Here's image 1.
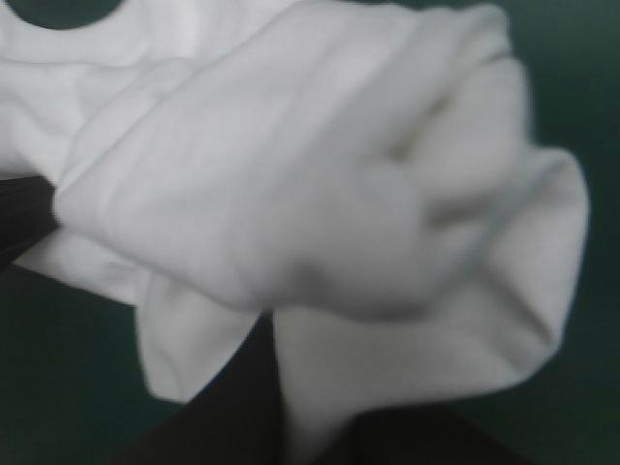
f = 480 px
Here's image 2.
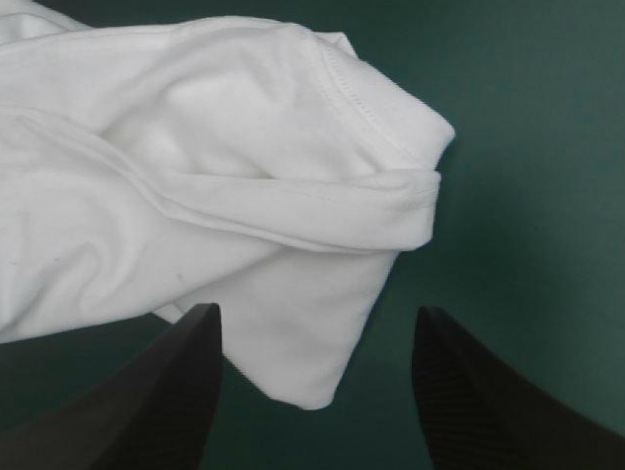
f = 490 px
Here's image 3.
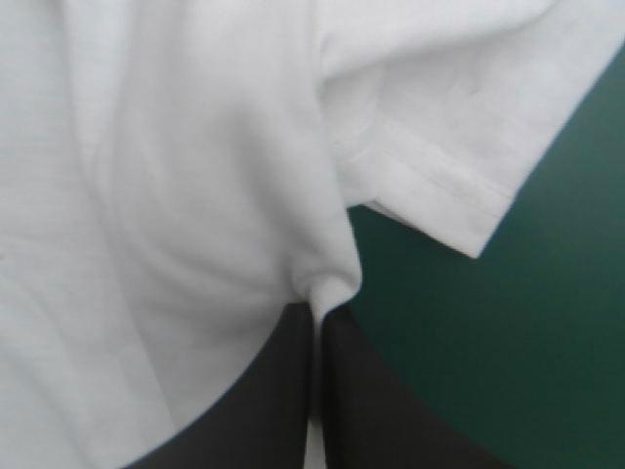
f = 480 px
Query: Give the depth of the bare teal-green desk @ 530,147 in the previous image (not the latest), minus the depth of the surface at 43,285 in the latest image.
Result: 0.044 m
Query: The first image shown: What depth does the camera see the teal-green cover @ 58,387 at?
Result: approx. 0.302 m
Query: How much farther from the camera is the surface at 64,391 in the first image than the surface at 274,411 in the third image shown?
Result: 0.226 m
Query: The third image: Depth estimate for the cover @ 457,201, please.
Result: approx. 0.136 m
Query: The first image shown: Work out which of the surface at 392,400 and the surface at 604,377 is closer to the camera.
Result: the surface at 392,400
